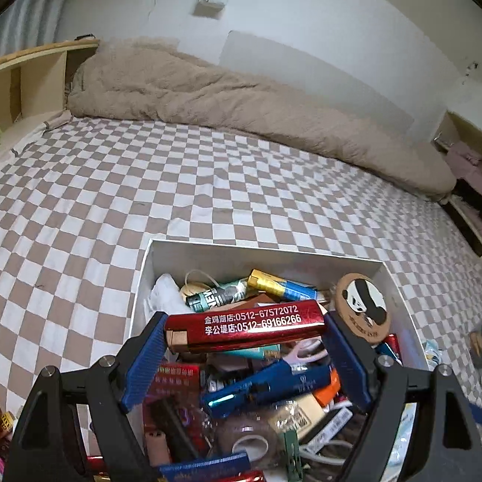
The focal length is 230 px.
The shiny red box width? Reply in plain English.
The real width of the shiny red box is roughly 19 millimetres.

Please report the distance between the lens and the white container. Reply in plain English.
The depth at the white container is 180 millimetres.

Please identify which of the beige blanket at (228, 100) and the checked bed sheet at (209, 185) is nearest the camera. Reply in plain English.
Out of the beige blanket and the checked bed sheet, closest to the camera is the checked bed sheet.

Let me check the distance from the white container at (142, 282) to the shiny red box at (246, 326). Reply in plain English.
distance from the white container to the shiny red box is roughly 118 millimetres

